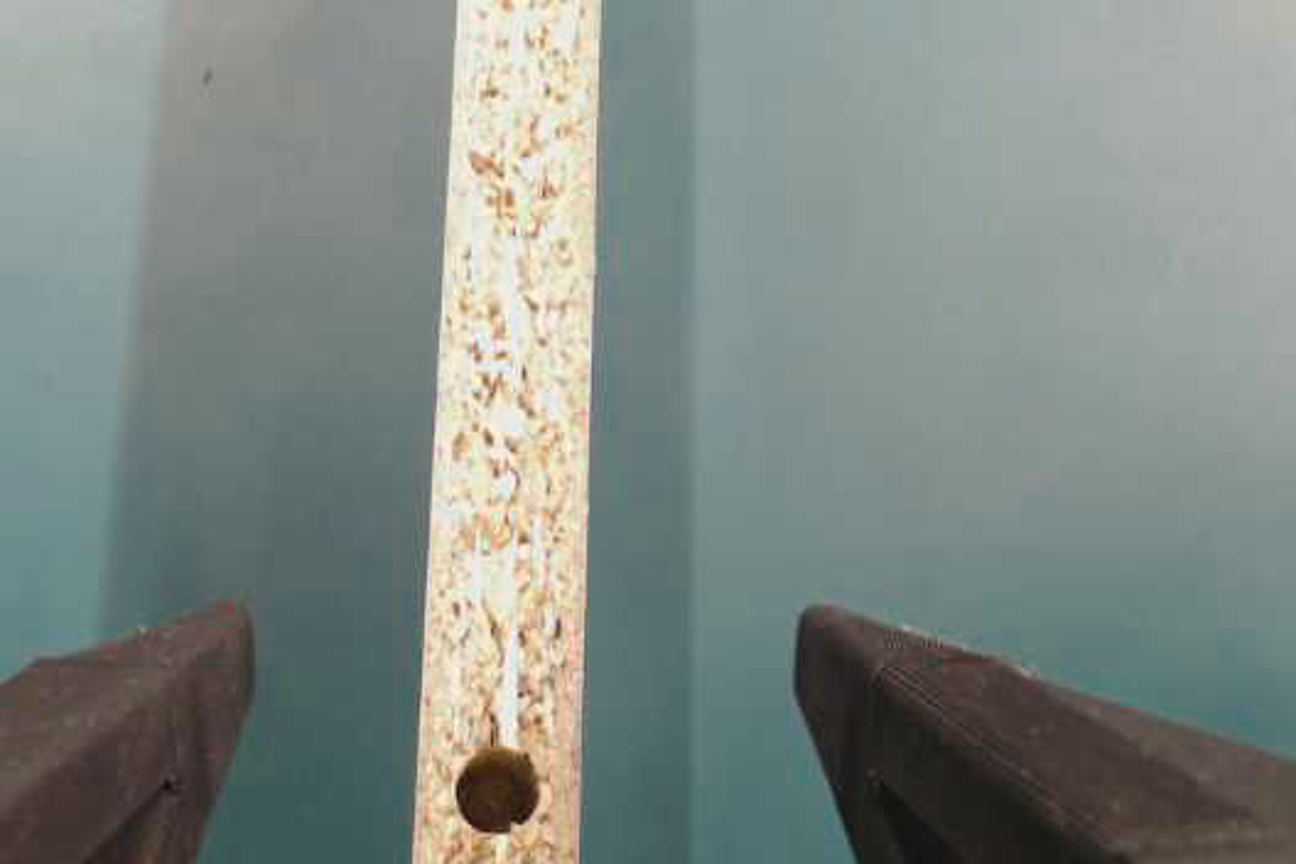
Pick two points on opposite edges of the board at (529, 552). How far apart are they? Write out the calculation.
Physical span ~ 1.4 cm
Endpoints: (428, 550), (587, 554)
Apparent span = sqrt((587 - 428)**2 + (554 - 550)**2) = 159 px
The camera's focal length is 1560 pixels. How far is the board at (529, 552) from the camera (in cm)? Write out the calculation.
Depth = focal length * physical span / apparent span = 1560 * 1.4 / 159 = 13.7 cm
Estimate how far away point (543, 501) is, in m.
0.142
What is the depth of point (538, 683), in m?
0.138
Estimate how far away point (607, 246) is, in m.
0.205
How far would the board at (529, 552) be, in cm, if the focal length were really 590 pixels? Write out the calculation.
Depth = focal length * physical span / apparent span = 590 * 1.4 / 159 = 5.2 cm
